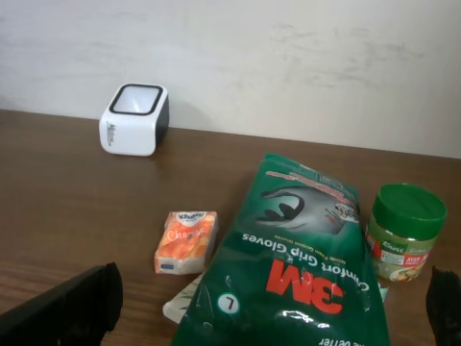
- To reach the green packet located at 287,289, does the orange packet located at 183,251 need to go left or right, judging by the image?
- Right
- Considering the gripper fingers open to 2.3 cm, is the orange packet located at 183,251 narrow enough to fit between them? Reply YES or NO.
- NO
